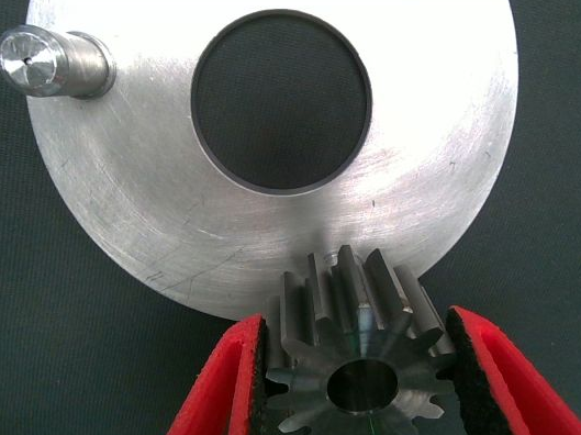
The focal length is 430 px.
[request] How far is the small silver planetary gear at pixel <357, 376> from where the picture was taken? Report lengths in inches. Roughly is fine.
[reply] 4
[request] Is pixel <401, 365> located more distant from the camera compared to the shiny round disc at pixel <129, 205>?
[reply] No.
